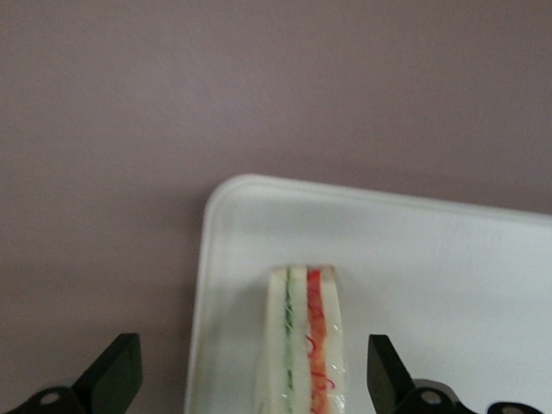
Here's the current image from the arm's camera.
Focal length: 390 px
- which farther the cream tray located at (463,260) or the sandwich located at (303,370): the cream tray
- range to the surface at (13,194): 28.2 centimeters
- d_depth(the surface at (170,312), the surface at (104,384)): 18.3 centimeters
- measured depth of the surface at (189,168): 28.5 centimeters
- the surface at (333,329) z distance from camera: 26.0 centimeters
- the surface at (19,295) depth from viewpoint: 29.3 centimeters
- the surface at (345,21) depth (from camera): 27.5 centimeters
